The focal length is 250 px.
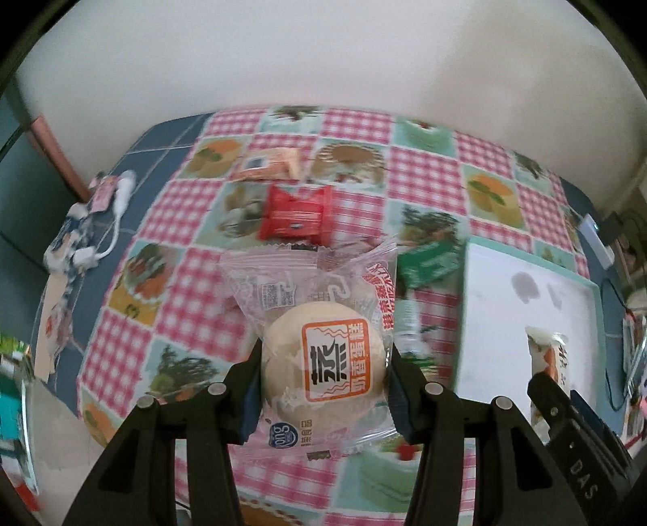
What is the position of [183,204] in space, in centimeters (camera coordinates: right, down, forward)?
(-21.7, -11.5, 33.4)

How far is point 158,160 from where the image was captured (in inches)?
16.04

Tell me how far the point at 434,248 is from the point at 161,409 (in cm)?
27.0

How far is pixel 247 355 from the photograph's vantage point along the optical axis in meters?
0.24

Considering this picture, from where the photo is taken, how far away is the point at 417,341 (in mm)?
188

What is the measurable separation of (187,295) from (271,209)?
0.14m

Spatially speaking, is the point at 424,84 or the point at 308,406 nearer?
the point at 308,406

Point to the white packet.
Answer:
[548,356]

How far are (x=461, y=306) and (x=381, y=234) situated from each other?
0.13 meters

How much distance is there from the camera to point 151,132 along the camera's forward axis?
0.49 metres

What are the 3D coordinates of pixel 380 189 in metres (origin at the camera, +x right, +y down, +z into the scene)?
(0.080, -0.121, 0.322)

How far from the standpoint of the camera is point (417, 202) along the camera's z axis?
31.1cm

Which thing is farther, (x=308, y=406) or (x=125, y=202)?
(x=125, y=202)

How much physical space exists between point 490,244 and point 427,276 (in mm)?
108

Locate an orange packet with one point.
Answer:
(271, 164)

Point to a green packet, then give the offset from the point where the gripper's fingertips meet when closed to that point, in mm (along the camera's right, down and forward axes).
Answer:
[429, 259], offset (113, -54, 115)

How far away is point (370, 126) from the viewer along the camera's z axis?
37.3 centimetres

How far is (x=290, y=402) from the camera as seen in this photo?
0.267 ft

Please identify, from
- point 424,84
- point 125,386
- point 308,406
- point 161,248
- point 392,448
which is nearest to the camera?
point 308,406

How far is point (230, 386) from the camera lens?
3.03 inches

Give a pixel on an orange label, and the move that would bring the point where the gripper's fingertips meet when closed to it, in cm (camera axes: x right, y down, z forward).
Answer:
(324,360), offset (0.1, -0.6, -4.8)

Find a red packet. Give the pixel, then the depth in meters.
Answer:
(297, 217), 0.267 meters
